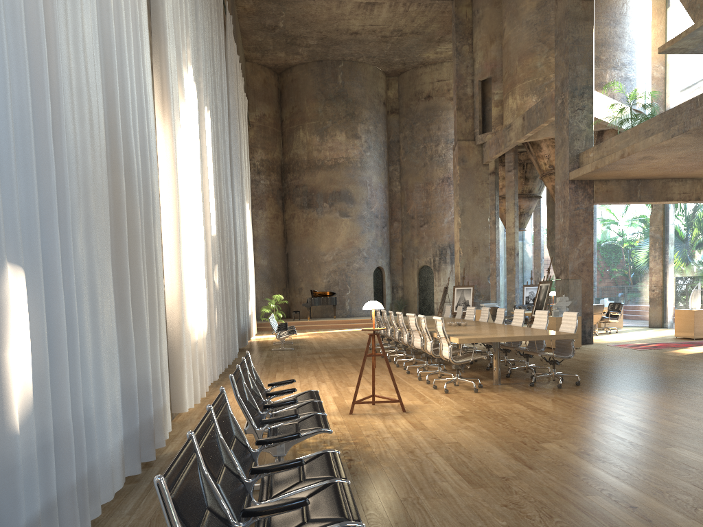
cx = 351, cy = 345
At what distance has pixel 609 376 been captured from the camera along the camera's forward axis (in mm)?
9171

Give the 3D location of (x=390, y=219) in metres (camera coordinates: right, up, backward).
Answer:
(1.87, 6.02, -29.01)

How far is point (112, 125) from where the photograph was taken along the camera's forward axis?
422cm

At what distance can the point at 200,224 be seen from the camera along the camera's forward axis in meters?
8.65

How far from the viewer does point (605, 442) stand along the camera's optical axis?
5297 mm

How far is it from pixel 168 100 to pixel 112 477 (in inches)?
176

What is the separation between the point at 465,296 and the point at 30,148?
17.4 metres

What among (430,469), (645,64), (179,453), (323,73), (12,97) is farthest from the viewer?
(323,73)

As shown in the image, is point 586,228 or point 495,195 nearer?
point 586,228

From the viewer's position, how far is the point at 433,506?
384 cm

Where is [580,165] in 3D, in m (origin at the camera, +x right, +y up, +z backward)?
(5.30, 4.17, -13.96)

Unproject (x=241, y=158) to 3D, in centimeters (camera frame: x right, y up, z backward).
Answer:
(-322, 544, -1762)

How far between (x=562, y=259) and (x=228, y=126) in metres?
8.81

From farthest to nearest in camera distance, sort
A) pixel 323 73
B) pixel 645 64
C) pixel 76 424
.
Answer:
pixel 323 73 → pixel 645 64 → pixel 76 424

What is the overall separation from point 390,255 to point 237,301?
48.9 feet

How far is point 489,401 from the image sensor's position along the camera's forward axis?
7.40 metres

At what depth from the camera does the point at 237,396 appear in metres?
4.18

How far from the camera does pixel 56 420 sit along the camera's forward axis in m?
3.08

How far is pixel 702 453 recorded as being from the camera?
4.86 m

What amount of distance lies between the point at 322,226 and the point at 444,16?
31.2ft

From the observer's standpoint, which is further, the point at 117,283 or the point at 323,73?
the point at 323,73

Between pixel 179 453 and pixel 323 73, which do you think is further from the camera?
pixel 323 73

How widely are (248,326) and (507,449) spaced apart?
537 inches
